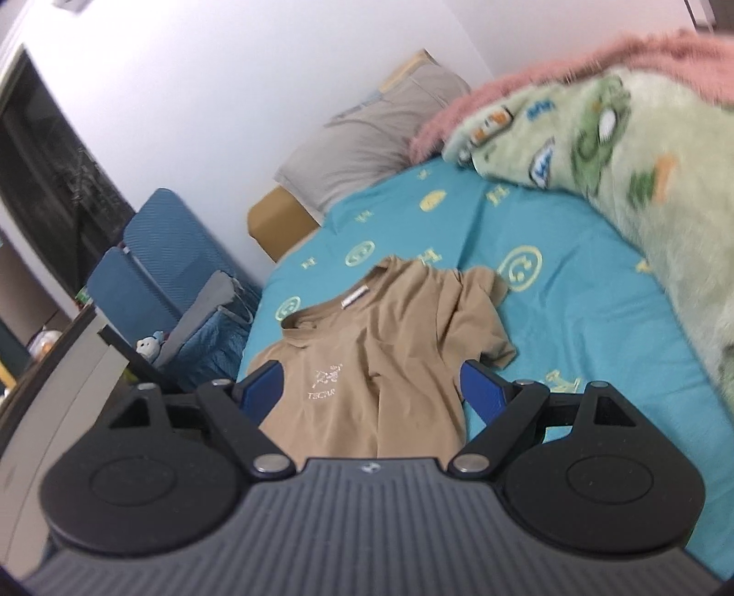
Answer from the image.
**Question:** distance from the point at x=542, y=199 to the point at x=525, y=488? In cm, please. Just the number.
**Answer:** 49.9

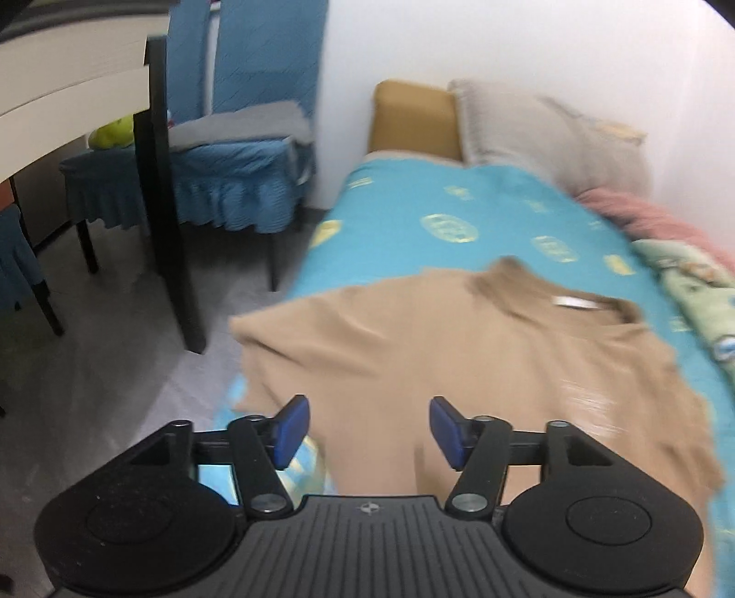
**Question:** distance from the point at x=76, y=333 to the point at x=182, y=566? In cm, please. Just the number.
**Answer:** 109.0

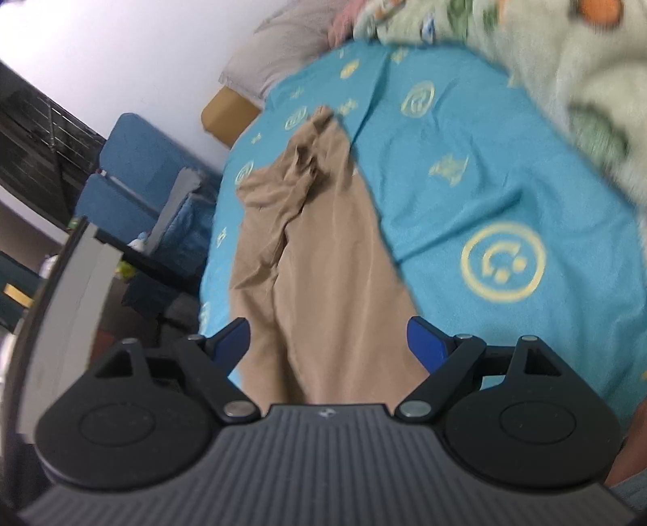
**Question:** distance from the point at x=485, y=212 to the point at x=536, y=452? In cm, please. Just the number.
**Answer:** 23.5

